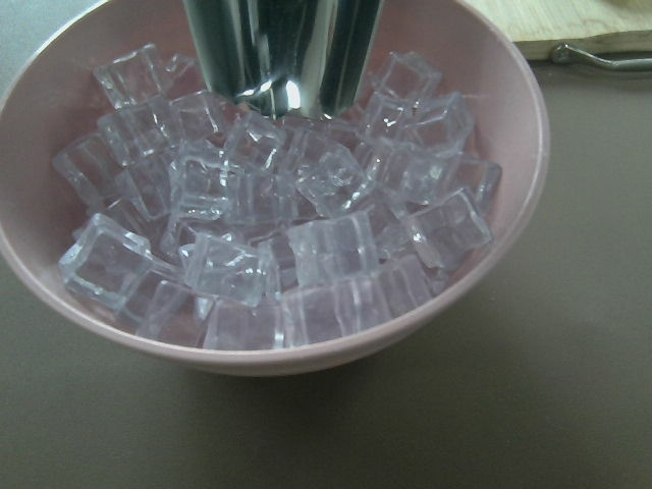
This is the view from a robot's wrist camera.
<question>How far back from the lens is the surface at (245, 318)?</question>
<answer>Maybe 14.6 centimeters.</answer>
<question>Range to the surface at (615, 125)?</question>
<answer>Roughly 30.0 centimeters.</answer>
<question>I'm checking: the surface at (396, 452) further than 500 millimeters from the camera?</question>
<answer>no</answer>
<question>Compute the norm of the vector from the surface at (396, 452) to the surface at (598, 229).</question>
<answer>Roughly 16.5 centimeters in a straight line.</answer>
